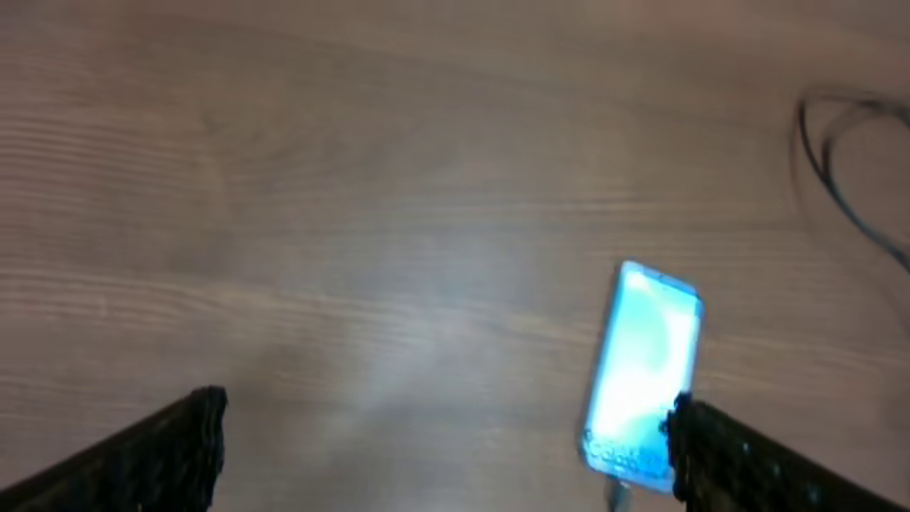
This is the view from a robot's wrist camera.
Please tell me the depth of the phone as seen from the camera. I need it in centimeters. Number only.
35.8
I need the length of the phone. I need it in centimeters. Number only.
16.4
